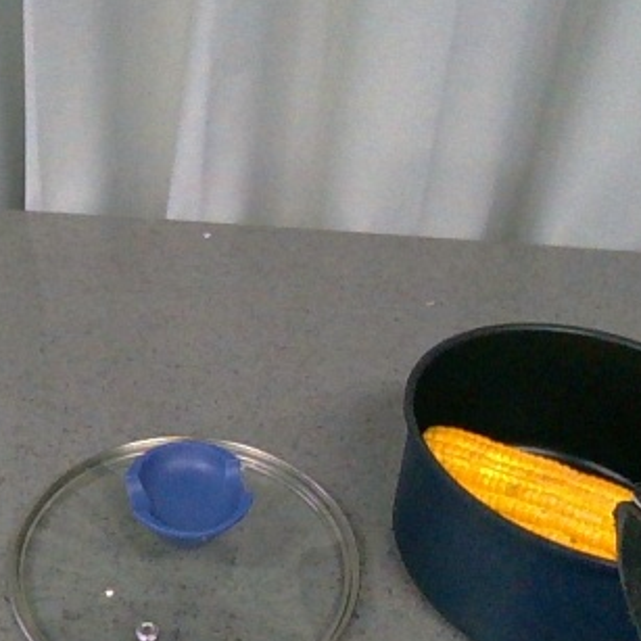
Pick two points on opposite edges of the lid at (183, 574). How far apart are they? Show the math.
True span ≈ 16.7 cm
Endpoints: (12, 562), (357, 587)
Span in pixels = √((357 − 12)² + (587 − 562)²) = 346 px
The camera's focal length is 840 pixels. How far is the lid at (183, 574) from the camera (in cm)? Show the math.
Depth = focal length × true span / span in pixels = 840 × 16.7 / 346 = 40.5 cm
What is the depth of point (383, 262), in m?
0.693
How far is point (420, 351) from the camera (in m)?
0.577
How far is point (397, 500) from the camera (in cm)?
42.1
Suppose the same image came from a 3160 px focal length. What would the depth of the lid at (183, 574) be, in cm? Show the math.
Depth = focal length × true span / span in pixels = 3160 × 16.7 / 346 = 152.5 cm
